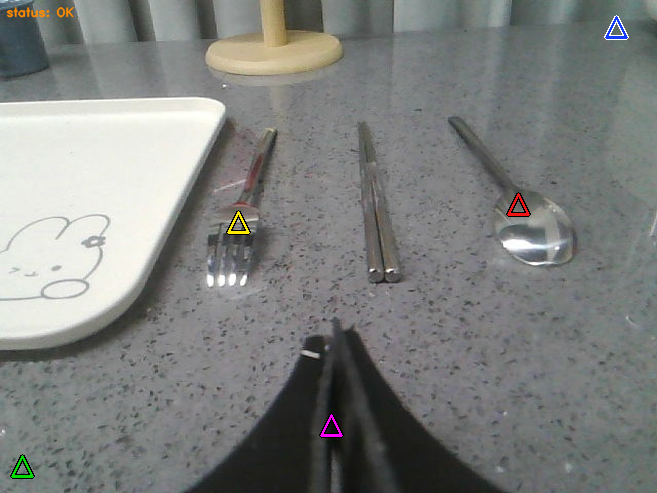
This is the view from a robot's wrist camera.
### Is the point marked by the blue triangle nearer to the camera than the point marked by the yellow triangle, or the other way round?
point marked by the yellow triangle

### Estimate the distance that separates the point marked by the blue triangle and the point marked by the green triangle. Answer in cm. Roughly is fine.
71

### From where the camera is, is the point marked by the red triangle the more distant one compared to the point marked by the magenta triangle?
Yes.

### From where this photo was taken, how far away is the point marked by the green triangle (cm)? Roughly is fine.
16

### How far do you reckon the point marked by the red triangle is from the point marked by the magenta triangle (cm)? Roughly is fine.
20

